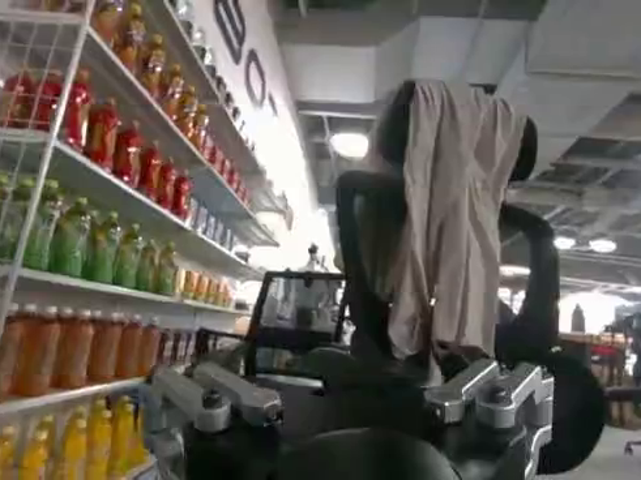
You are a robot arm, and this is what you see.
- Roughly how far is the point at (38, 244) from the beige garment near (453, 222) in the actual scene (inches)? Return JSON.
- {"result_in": 22.5}
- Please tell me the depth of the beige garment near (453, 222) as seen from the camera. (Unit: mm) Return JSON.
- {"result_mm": 467}
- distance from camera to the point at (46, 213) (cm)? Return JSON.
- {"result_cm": 63.4}
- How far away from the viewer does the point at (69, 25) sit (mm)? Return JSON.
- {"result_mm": 641}
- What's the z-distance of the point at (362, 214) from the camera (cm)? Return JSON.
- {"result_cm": 51.8}
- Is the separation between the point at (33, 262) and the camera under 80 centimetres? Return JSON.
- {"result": true}
